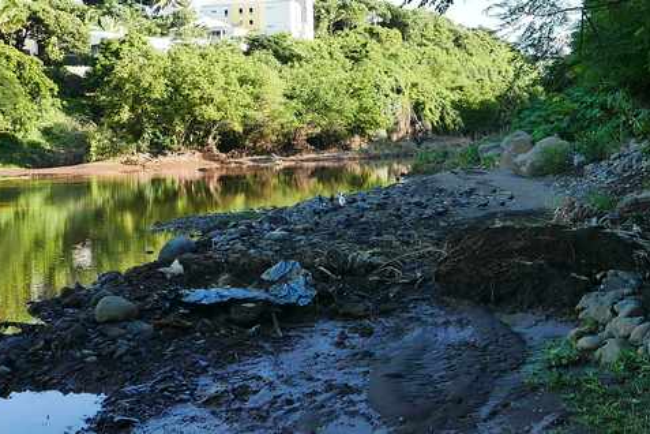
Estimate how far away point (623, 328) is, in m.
6.430
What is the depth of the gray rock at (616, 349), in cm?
603.5
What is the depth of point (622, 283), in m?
8.000
